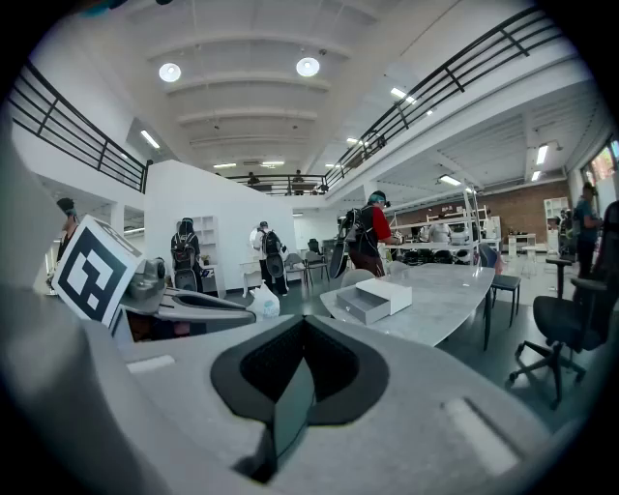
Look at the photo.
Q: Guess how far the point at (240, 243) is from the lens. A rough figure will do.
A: about 333 cm
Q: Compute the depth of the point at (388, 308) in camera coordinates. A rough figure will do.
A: about 52 cm
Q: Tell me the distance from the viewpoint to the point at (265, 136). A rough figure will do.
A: about 465 cm
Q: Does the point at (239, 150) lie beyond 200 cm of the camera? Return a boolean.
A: true
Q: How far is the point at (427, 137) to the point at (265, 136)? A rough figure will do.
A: about 519 cm
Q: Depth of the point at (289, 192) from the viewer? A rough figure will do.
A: about 520 cm
